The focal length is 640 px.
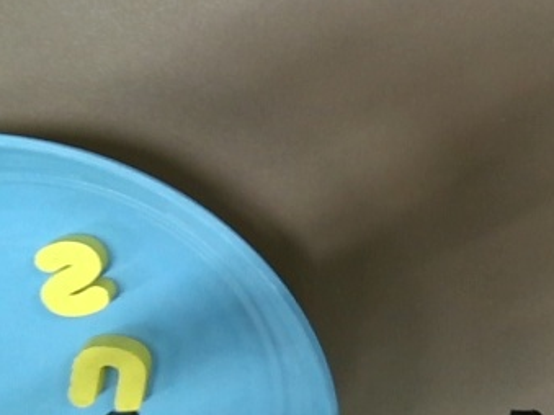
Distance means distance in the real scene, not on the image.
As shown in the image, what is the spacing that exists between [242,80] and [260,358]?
8.9 centimetres

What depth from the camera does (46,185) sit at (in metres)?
0.194

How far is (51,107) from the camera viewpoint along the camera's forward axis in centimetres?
19.7

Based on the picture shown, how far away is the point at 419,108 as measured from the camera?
0.190 metres

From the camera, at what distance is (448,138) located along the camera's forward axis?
19.3cm

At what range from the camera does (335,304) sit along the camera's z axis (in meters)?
0.213

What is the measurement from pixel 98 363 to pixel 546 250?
0.151m

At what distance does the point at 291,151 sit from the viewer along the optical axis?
0.197 m

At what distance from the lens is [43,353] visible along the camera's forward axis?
0.218m

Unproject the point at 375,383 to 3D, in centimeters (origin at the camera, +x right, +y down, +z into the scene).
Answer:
(3.5, 6.2, 22.2)

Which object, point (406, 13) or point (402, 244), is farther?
point (402, 244)

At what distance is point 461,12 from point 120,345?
0.487 feet

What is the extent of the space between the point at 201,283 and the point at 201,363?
1.15 inches

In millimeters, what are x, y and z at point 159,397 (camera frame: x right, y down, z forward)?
(-38, 63, 220)

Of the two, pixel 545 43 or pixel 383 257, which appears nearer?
pixel 545 43

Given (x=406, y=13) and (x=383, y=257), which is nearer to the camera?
(x=406, y=13)

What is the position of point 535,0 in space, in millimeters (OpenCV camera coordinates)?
(77, -62, 178)

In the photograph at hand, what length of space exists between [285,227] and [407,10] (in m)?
0.077

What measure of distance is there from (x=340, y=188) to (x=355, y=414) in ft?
0.278

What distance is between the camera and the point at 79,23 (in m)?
0.189

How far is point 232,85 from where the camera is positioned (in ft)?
0.629
